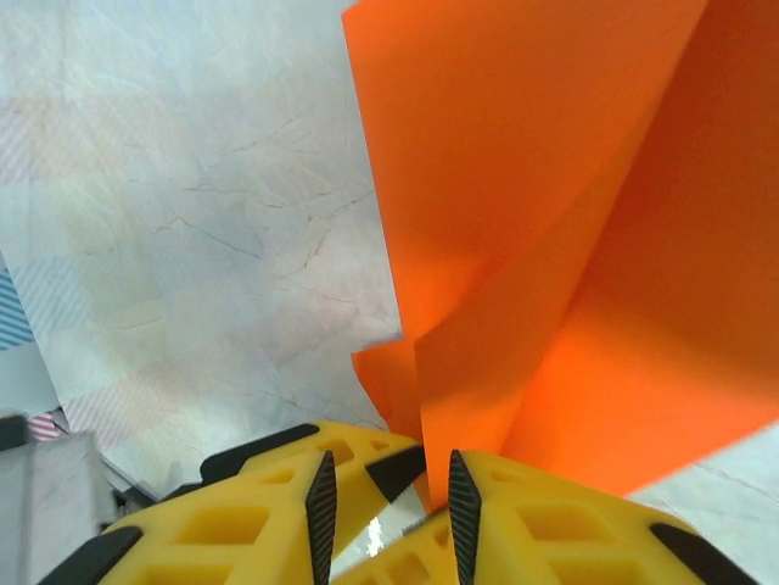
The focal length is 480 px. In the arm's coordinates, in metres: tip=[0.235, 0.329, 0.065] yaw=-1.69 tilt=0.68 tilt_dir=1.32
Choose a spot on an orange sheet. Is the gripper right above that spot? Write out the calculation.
Orange sheet: pixel (590, 310)
Going straight down, the gripper lands at: (485, 389)
Offset right in the picture ≈ 0.019 m
Offset up in the picture ≈ 0.021 m
Picture right, in the arm's axes = (cos(yaw), sin(yaw)) = (cos(-1.69), sin(-1.69)) = (-0.119, -0.993)
Picture up, in the arm's axes = (-sin(yaw), cos(yaw)) = (0.993, -0.119)
Move = offset right × picture right + offset up × picture up = 0.019 × (-0.119, -0.993) + 0.021 × (0.993, -0.119) = (0.019, -0.021) m
New position = tip + move = (0.235, 0.329) + (0.019, -0.021) = (0.254, 0.308) m
Distance to move = √(0.019² + (-0.021)²) = 0.028 m
Lined up (within 0.02 m)? 0.028 ≥ 0.02, so no
